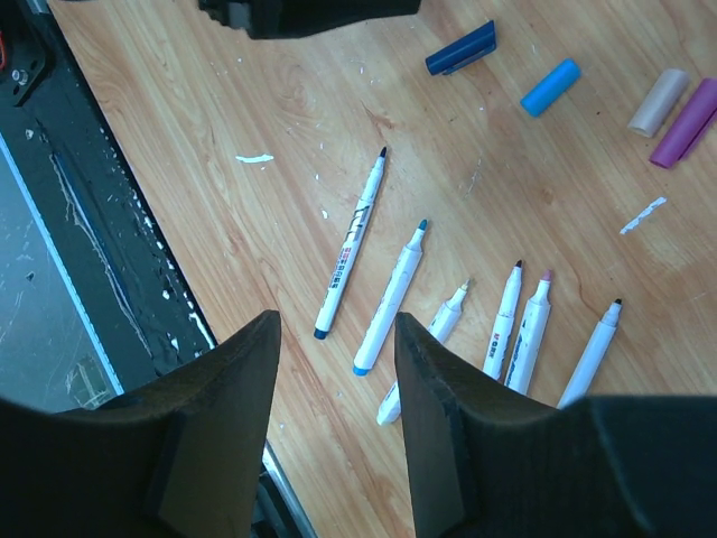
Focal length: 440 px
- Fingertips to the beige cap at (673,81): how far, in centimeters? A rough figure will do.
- 20 cm, roughly.
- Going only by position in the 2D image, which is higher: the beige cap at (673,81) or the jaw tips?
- In the 2D image, the beige cap at (673,81) appears higher than the jaw tips.
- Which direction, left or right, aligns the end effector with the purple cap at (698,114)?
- Right, I think.
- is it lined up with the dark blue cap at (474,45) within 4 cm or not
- No
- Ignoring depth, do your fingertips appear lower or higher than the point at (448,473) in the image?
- The fingertips are higher in the image.
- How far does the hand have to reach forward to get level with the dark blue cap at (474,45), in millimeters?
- Roughly 171 mm ahead of the tips.
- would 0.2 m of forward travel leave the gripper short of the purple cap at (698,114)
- No
